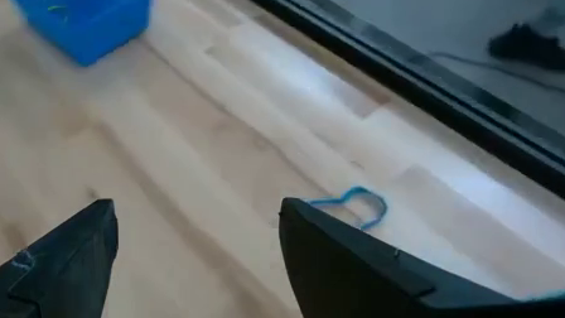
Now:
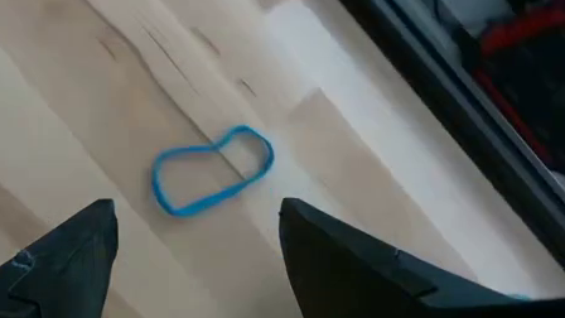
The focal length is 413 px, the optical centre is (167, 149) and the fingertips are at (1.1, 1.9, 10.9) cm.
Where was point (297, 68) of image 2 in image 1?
[395, 152]
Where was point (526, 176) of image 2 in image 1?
out of view
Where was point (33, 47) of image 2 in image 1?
[210, 147]
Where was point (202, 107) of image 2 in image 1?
[325, 177]
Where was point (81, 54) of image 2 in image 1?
[240, 150]
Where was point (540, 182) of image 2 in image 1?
out of view
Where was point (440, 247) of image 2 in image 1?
out of view
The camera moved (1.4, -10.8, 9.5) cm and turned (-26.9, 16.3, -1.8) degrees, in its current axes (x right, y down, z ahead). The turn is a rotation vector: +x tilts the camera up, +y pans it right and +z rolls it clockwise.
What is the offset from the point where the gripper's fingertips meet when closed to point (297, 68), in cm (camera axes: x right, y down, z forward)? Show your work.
Match in image 1: (395, 152)
Lens distortion: small
With the camera's turn undone = (395, 152) rotated by (26.9, -16.3, 1.8) degrees = (276, -41)
Parallax in y = -41 − 68 = -109 px
Pixels from centre = -41 − 149 = -190 px
Depth = (focal length × move down − pixels from centre × move ahead) / parallax = (413 × (-10.8) − (-190) × 9.5) / (-109) = (-4460.4 − (-1805)) / (-109) = -2655.4 / (-109) = 24.4 cm
Right of the camera = (x − centre x) × depth / focal length = (297 − 167) × 24.4 / 413 = 7.7 cm
Down from the camera = (y − centre y) × depth / focal length = (68 − 149) × 24.4 / 413 = -4.8 cm
Offset = (right, down, depth) − fingertips = (7.7, -4.8, 24.4) − (1.1, 1.9, 10.9) = (6.6, -6.7, 13.5) cm
Is that point where the fingertips would close? no
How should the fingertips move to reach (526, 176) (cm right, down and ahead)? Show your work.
Match in image 1: out of view, so can't triangulate
Estimated depth ≈ 24.9 cm
Right of the camera ≈ 22.0 cm
Down from the camera ≈ 1.7 cm
Offset = (right, down, depth) − fingertips = (22.0, 1.7, 24.9) − (1.1, 1.9, 10.9) = (20.9, -0.2, 14.0) cm
Is that point where the fingertips would close? no
